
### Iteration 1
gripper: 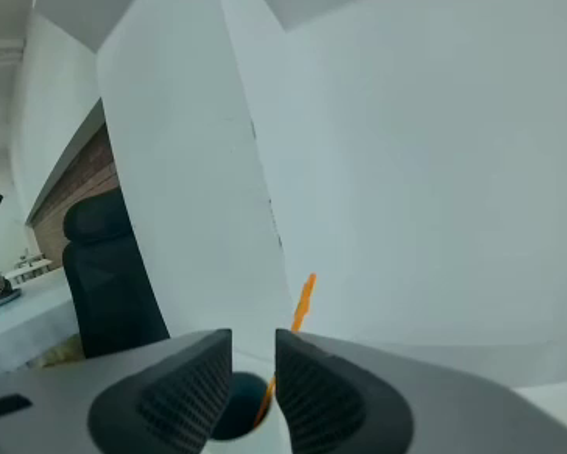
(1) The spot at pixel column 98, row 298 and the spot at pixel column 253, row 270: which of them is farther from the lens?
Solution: spot at pixel column 98, row 298
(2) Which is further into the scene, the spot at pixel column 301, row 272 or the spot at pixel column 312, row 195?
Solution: spot at pixel column 312, row 195

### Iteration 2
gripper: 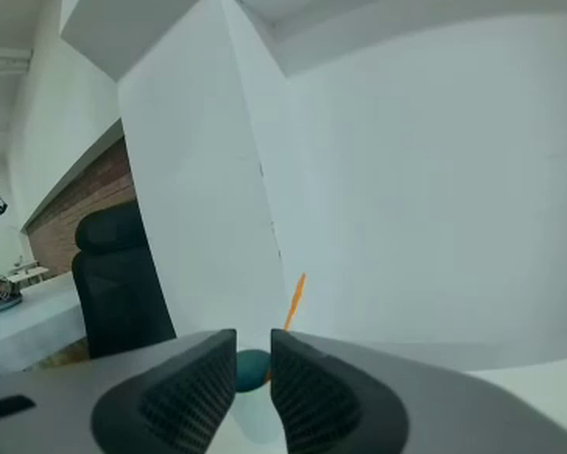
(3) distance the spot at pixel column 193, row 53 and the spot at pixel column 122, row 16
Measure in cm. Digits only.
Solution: 21.9
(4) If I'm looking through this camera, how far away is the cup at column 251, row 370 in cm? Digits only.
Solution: 28.5
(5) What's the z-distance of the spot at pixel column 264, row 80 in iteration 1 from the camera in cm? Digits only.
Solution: 28.5
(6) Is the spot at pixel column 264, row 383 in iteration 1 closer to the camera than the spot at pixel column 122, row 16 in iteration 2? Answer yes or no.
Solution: yes
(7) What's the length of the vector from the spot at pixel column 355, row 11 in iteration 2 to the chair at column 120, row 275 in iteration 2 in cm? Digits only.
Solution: 102.4
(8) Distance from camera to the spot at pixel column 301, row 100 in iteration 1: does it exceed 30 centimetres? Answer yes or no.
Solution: yes
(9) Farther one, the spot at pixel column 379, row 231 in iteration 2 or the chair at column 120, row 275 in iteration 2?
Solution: chair at column 120, row 275 in iteration 2
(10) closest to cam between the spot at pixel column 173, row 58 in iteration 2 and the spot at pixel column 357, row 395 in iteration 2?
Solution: spot at pixel column 357, row 395 in iteration 2
